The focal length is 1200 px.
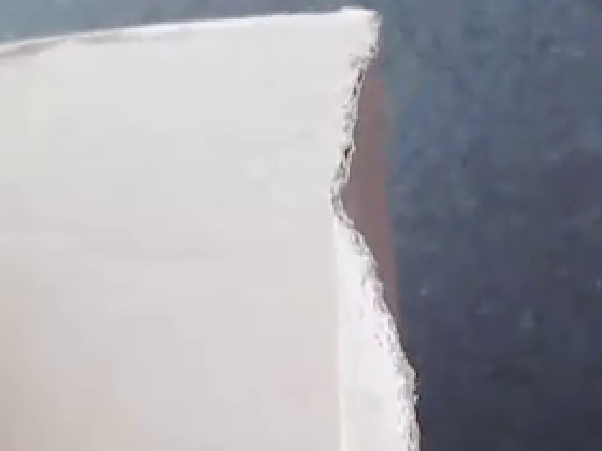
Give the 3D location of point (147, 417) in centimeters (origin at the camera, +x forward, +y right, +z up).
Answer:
(21.4, -2.8, -3.5)

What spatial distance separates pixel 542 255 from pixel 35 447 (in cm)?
13.8

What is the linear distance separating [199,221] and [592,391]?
126 millimetres

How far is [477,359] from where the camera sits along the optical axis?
299mm

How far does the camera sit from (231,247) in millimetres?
202

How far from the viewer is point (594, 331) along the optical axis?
286mm

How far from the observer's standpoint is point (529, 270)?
29.7cm

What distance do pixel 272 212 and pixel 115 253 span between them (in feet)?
0.109

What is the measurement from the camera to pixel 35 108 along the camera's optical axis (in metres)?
0.216

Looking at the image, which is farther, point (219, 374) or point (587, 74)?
point (587, 74)

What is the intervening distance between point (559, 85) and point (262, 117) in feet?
0.435

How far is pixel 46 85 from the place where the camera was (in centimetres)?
21.4

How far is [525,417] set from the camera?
0.290 metres

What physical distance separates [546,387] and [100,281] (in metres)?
0.126

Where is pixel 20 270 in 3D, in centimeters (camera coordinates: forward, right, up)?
(22.3, -5.4, -0.8)

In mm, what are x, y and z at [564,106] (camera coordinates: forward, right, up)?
(302, 68, 31)

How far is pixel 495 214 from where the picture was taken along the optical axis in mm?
305

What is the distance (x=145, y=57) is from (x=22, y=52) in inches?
1.11

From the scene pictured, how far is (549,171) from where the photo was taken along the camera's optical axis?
30.0 centimetres
